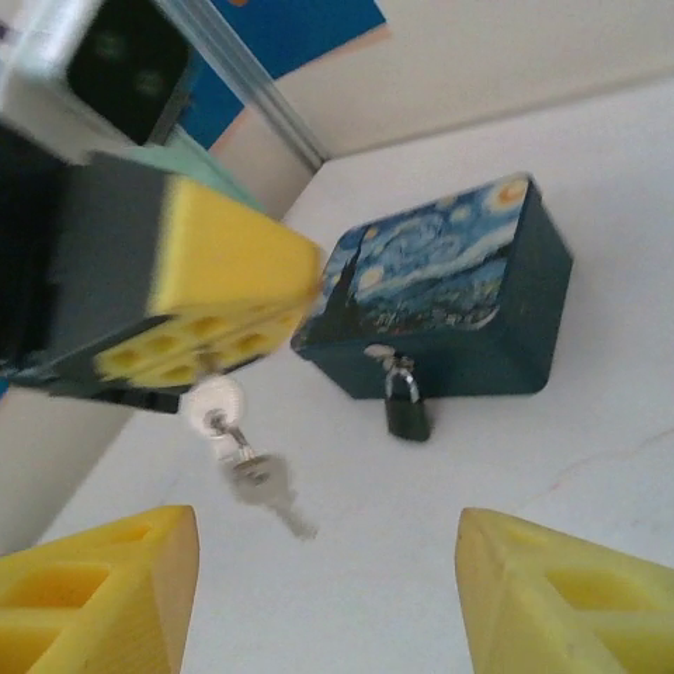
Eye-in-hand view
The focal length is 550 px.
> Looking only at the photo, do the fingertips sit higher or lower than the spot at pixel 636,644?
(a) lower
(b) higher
b
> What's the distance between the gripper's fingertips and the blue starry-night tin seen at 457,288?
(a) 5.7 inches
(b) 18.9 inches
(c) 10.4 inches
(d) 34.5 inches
c
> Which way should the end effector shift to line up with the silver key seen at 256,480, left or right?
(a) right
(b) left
b
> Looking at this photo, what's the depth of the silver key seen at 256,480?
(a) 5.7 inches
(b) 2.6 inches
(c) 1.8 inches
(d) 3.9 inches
a
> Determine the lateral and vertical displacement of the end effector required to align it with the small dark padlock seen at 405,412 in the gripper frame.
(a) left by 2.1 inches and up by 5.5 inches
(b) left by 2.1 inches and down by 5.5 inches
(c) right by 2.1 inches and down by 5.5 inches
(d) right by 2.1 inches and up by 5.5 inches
c
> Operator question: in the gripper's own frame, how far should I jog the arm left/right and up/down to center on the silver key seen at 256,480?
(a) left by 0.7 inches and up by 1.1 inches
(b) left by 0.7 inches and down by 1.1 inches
b
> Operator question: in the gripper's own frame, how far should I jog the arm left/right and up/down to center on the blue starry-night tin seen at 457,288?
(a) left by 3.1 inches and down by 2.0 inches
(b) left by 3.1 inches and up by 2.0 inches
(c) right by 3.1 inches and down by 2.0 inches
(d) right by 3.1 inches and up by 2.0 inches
c
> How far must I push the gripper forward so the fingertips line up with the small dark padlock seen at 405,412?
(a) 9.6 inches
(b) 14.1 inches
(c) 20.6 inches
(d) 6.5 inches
a
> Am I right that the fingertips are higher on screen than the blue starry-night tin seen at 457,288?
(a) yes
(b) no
b
